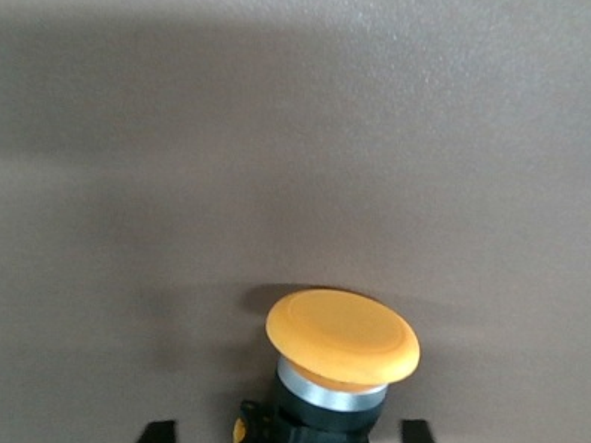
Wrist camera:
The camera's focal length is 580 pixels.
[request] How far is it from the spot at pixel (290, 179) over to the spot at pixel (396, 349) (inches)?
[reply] Somewhere around 2.0 inches.
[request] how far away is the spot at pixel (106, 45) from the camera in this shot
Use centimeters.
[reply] Looks like 13.7 centimeters.
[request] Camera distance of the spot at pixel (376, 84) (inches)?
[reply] It's about 5.6 inches away.
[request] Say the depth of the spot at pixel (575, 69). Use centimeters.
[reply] About 14.5 centimeters.
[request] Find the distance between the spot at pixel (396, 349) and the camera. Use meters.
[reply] Around 0.136 meters.
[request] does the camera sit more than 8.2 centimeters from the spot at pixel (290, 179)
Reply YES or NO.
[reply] YES
